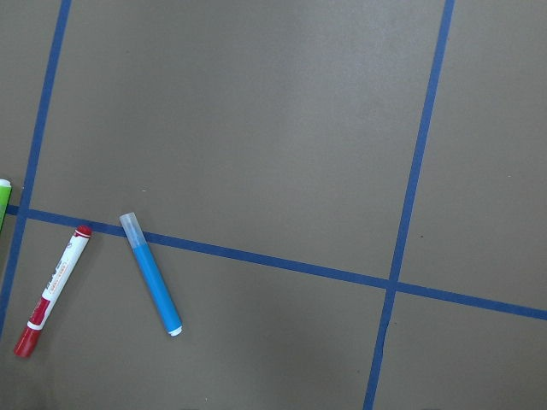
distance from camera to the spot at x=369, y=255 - 41.9 centimeters.
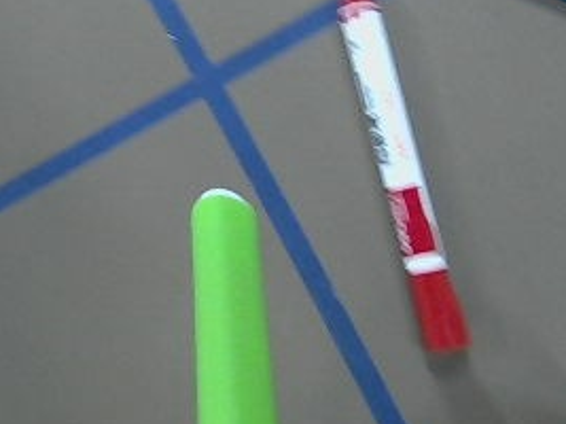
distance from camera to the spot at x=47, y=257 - 41.7 centimeters.
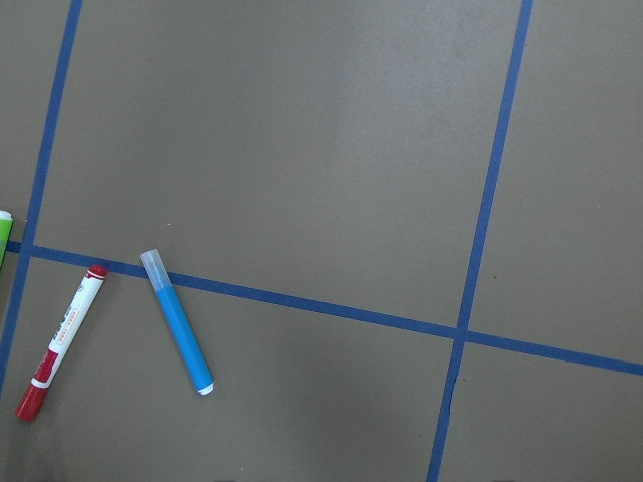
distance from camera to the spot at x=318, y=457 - 41.3 centimeters.
